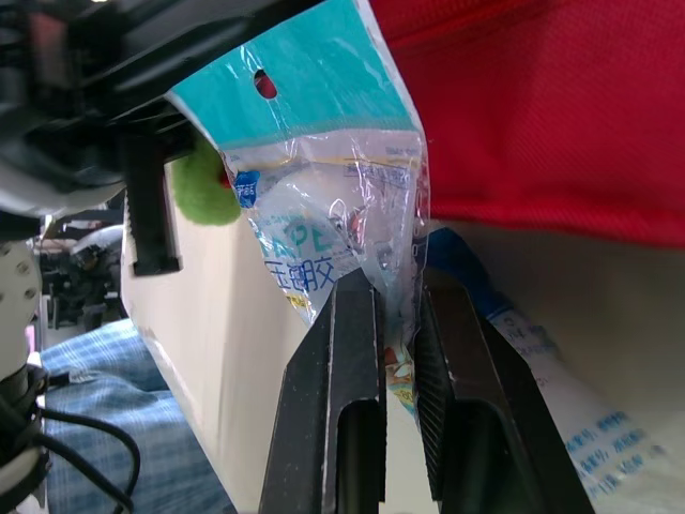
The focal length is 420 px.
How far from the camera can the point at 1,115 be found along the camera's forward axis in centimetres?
10.1

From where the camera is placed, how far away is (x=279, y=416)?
0.197 ft

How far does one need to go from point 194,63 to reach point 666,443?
13.4cm

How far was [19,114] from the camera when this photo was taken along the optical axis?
0.332 feet

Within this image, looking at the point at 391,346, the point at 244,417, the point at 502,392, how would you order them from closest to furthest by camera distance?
the point at 502,392, the point at 391,346, the point at 244,417

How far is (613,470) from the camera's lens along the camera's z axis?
0.279 feet

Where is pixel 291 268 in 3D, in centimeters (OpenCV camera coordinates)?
(-1.3, 0.3, 10.5)

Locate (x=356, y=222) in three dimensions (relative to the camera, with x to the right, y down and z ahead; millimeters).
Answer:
(3, -7, 83)

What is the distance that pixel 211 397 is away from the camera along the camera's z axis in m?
0.28

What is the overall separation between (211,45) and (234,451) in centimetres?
22.7

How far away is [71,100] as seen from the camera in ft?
0.35

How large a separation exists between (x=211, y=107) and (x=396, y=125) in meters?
0.05

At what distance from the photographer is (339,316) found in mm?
71

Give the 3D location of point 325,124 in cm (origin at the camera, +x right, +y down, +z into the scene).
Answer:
(-0.4, -2.7, 8.6)

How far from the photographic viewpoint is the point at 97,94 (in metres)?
0.11

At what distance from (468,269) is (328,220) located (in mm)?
44

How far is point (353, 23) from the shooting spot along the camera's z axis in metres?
0.07

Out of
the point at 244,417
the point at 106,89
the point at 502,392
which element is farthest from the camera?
the point at 244,417

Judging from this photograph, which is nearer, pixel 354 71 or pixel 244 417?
pixel 354 71

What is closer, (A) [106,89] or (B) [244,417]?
(A) [106,89]

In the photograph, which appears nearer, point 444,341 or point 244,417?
point 444,341

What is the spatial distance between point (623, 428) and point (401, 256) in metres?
0.06
